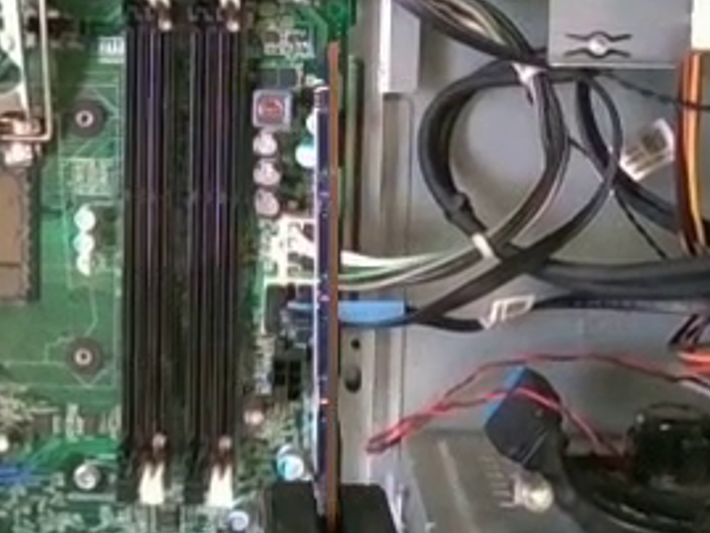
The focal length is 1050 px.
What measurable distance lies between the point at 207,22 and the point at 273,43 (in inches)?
0.86

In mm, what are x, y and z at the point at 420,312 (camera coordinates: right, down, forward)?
(17, 12, 292)

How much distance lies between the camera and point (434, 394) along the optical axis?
34.7 cm

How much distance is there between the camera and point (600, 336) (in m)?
0.344

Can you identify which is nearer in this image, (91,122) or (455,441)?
(91,122)

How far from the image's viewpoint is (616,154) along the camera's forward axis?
0.286 meters

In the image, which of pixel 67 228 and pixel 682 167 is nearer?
pixel 682 167

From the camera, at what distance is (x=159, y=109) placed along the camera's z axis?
1.016ft

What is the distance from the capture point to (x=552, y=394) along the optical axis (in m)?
0.303

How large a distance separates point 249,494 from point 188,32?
0.147 meters

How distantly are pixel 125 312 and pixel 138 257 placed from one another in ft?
0.058

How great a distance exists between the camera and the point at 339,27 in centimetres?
31.4

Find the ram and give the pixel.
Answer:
(325, 291)

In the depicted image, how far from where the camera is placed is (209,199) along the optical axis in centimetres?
31.4

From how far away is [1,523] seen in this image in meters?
0.335

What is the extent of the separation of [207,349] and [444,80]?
11.3cm

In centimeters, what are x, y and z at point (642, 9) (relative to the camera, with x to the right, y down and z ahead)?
(7.4, -6.7, 27.5)
